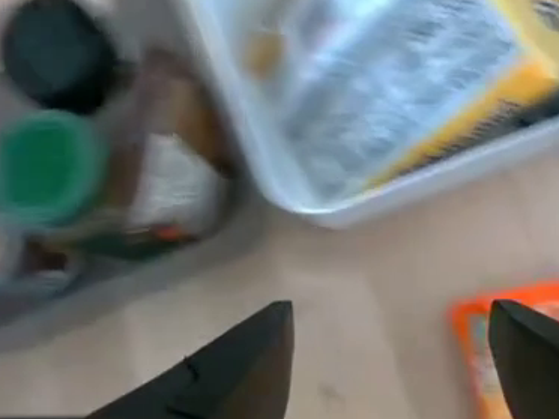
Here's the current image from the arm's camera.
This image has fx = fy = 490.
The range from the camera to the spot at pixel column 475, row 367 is 23.0 cm.
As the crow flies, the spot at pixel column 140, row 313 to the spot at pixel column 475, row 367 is 19.0 cm.
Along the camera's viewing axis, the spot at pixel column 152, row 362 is 28.4 cm out.
